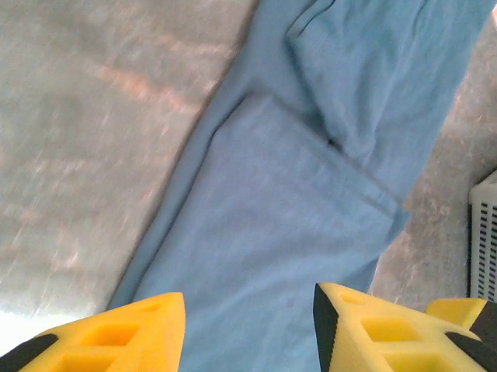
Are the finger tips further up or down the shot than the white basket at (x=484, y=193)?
down

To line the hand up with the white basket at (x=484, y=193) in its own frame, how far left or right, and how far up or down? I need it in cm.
29.9 right / 10.3 down

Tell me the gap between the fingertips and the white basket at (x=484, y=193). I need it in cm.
42.1

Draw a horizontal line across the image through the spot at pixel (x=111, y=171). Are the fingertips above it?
no

